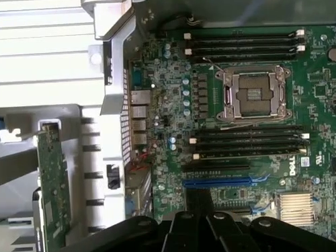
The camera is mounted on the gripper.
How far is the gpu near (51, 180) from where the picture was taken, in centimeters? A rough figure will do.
33 centimeters

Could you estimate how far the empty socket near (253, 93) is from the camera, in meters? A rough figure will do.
0.35 meters

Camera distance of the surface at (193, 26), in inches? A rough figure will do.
13 inches

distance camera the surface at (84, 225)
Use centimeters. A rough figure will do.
39 centimeters

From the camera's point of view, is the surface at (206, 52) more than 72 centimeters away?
No

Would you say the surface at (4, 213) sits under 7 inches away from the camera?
No

